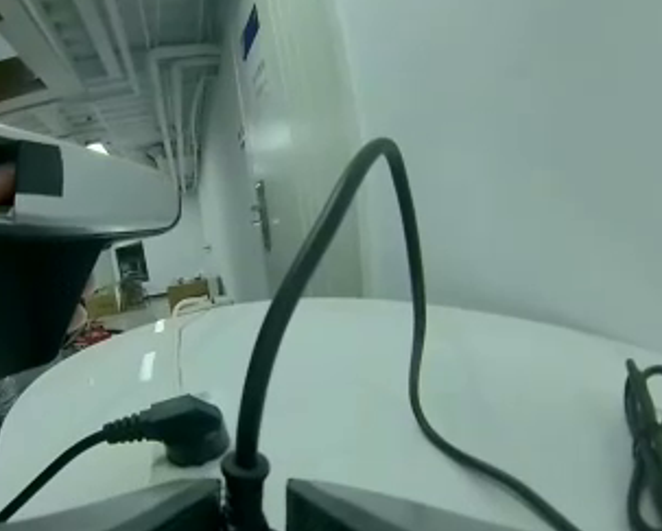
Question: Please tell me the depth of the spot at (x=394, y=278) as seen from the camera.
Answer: about 28.3 inches

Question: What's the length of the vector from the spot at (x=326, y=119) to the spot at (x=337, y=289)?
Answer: about 20.4 inches

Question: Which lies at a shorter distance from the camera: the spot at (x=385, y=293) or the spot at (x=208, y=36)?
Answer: the spot at (x=385, y=293)

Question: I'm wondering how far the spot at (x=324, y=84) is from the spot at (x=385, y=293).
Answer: about 26.3 inches

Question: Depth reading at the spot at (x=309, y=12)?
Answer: about 39.3 inches

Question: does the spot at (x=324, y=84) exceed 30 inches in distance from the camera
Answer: yep

